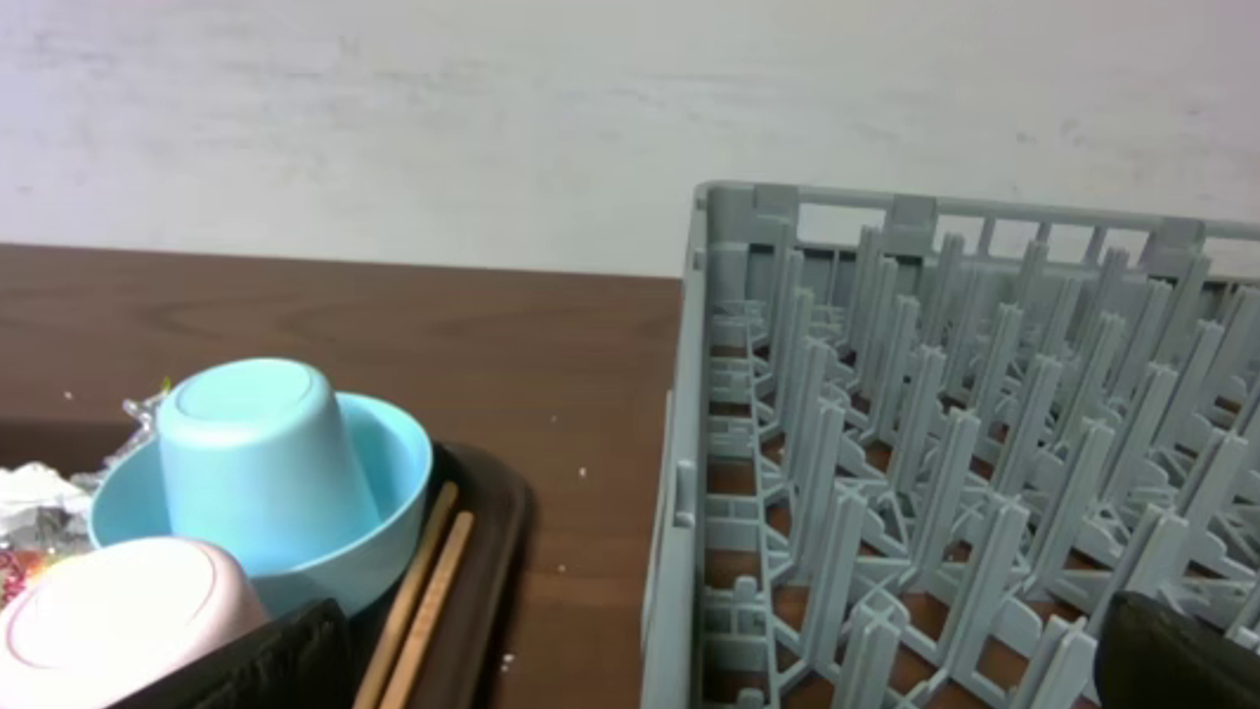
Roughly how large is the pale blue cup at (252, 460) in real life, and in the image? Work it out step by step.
Physical size ≈ 7.9 cm
Endpoints: (217, 366), (291, 566)
Size in the image = √((291 - 217)² + (566 - 366)²) = 213 px
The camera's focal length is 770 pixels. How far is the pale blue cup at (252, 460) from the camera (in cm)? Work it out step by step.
Depth = focal length · physical size / size in the image = 770 · 7.9 / 213 = 28.6 cm
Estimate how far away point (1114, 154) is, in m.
0.582
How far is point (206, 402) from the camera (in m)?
0.268
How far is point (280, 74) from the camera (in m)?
0.529
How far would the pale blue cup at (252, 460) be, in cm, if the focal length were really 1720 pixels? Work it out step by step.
Depth = focal length · physical size / size in the image = 1720 · 7.9 / 213 = 63.8 cm
